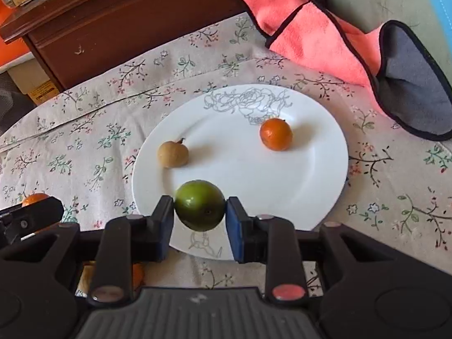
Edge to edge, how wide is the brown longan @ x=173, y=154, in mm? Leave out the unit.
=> 31
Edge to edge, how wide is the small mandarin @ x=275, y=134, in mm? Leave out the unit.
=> 30
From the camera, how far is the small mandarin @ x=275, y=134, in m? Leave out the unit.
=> 0.268
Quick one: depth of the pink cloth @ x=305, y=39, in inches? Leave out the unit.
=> 14.6
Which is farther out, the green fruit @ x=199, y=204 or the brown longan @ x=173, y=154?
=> brown longan
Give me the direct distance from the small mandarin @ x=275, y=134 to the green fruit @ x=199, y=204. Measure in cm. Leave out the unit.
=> 15.5
